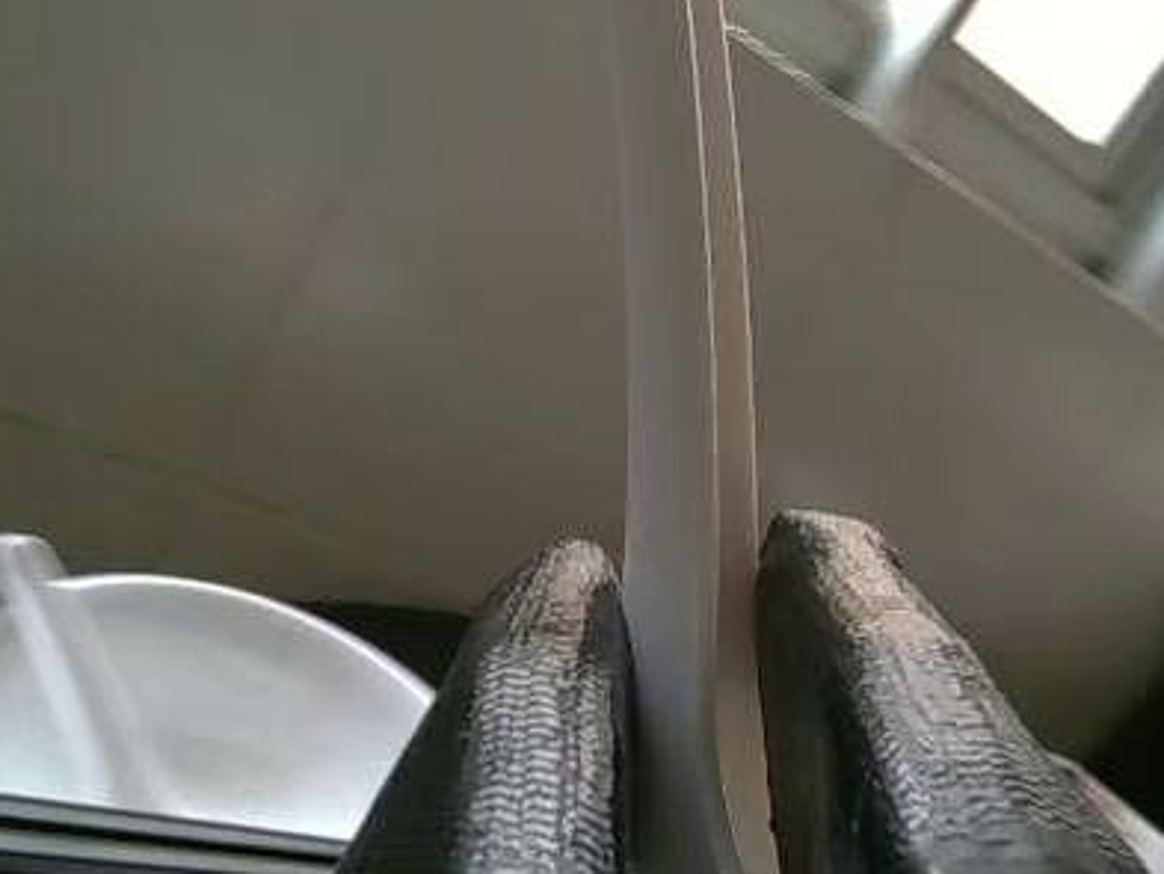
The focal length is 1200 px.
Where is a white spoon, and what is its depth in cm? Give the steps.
Position in the image: (679, 235)
Edges: (625, 507), (761, 495)
Span in pixels = √((761 − 625)² + (507 − 495)²) = 137 px
True span ≈ 1.0 cm
Distance = focal length × true span ÷ span in pixels = 1200 × 1.0 ÷ 137 = 8.8 cm
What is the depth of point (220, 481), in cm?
44.1
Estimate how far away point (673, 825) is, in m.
0.084
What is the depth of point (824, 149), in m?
0.451
